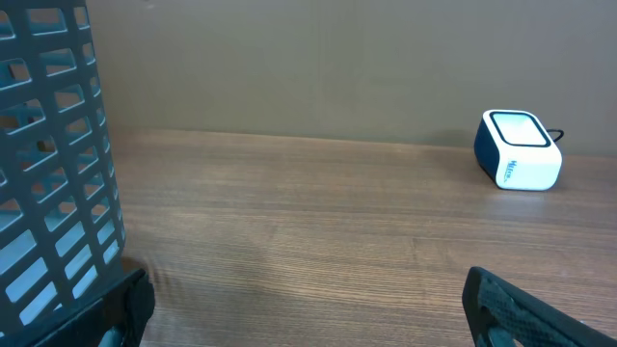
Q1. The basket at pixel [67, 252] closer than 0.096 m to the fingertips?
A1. No.

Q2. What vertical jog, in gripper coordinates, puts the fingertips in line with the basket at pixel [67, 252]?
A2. 0.076 m down.

